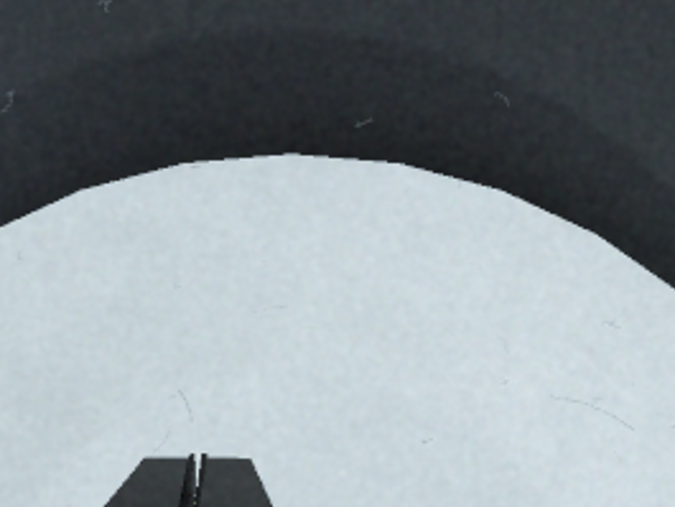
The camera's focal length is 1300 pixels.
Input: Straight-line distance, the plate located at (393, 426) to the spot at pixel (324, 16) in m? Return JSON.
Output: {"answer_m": 0.074}
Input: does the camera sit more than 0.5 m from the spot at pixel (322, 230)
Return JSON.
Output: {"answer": false}
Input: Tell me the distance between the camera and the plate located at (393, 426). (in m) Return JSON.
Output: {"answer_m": 0.235}
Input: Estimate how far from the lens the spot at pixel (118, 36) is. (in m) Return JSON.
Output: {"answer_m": 0.219}
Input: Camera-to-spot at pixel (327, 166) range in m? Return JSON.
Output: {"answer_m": 0.206}
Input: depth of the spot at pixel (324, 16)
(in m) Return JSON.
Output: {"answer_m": 0.219}
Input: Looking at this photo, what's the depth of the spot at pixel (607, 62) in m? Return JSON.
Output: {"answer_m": 0.223}
